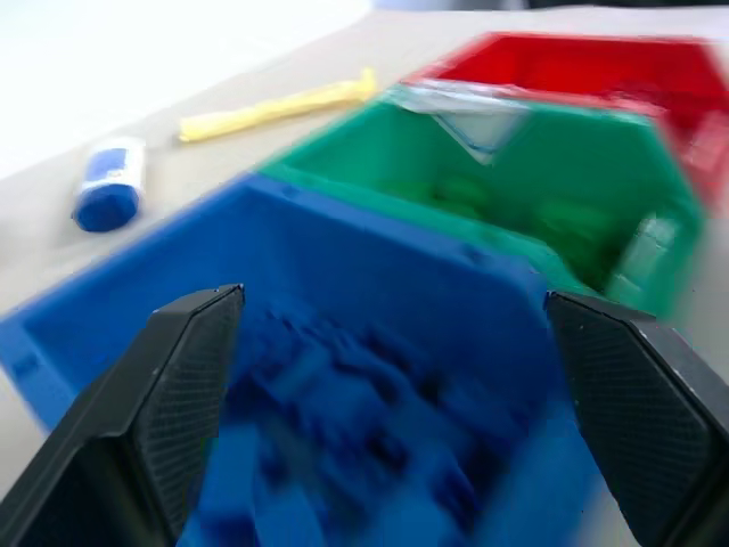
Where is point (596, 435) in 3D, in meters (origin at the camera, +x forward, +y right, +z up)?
(0.080, 0.042, -0.029)

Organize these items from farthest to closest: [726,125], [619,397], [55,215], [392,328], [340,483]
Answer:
1. [55,215]
2. [726,125]
3. [392,328]
4. [340,483]
5. [619,397]

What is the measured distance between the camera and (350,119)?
26.4 centimetres

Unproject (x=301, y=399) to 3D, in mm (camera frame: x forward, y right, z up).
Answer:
(192, -27, -53)

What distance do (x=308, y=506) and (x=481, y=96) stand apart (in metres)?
0.226

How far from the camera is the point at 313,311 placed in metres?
0.225

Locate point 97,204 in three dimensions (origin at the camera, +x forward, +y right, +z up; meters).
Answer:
(0.357, -0.214, 0.057)

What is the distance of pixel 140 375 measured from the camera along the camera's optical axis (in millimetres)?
62

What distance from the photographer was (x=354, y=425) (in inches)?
7.02

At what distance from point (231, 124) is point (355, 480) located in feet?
1.366

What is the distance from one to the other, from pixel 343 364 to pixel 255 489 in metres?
0.062

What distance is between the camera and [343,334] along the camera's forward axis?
0.213 metres

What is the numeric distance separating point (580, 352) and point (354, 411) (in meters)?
0.114

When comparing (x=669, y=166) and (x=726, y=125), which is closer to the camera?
(x=669, y=166)

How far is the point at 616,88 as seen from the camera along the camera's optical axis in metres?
0.315

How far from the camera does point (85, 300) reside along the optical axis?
0.550 feet

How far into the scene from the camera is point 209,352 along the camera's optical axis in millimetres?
79

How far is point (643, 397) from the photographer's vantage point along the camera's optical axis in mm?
67

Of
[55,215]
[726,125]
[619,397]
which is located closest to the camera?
[619,397]

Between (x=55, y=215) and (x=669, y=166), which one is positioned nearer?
(x=669, y=166)

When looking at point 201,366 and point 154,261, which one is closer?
point 201,366

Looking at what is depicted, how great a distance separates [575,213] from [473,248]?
0.398 ft
